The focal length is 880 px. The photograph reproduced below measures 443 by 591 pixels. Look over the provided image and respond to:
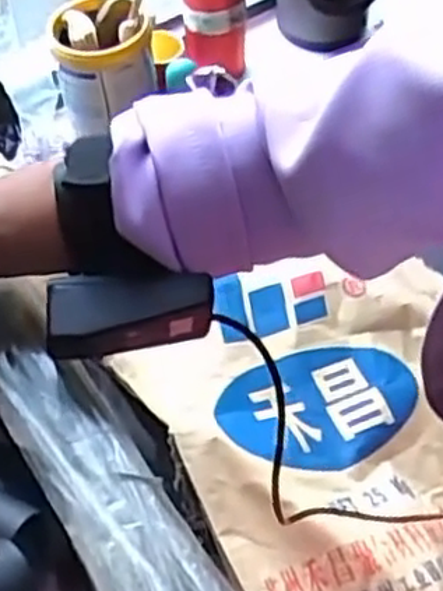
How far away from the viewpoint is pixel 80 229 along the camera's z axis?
0.363 meters

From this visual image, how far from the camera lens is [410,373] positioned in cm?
109.0

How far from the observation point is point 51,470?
0.358m

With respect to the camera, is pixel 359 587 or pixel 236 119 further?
pixel 359 587

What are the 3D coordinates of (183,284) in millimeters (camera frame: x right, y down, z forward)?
(-16, -5, 368)

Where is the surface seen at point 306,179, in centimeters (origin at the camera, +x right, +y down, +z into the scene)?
(3.1, -4.3, 32.2)

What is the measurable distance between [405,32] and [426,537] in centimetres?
77.2

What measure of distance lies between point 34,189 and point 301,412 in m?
0.697

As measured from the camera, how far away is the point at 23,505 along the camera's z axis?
1.131 feet

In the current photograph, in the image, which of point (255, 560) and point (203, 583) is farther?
point (255, 560)

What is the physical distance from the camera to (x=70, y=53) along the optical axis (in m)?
1.047

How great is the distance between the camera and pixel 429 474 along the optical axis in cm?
105.8

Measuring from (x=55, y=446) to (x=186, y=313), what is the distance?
0.076 m

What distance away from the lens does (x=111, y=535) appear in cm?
34.2

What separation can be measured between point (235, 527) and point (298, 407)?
0.598 feet

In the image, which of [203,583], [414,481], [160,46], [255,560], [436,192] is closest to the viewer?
[436,192]

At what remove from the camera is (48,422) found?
0.368 meters

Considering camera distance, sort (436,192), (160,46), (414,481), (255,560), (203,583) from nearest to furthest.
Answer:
(436,192) < (203,583) < (255,560) < (414,481) < (160,46)

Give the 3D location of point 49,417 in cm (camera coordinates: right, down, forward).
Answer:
(-7.3, 5.1, 37.0)

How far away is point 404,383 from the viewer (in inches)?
42.73

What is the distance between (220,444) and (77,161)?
1.932 feet

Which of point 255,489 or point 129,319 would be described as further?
point 255,489

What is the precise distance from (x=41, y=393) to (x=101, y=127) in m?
0.778
